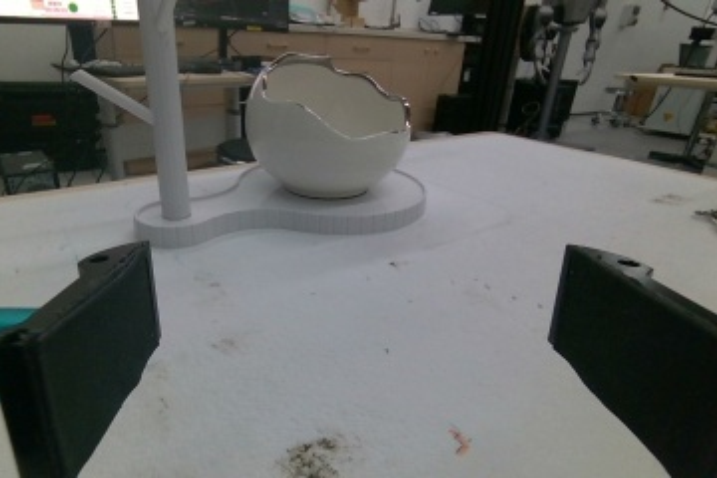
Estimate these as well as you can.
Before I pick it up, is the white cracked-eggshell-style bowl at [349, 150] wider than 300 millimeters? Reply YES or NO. NO
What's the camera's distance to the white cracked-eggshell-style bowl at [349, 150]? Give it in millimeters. The white cracked-eggshell-style bowl at [349, 150] sits about 310 millimeters away.
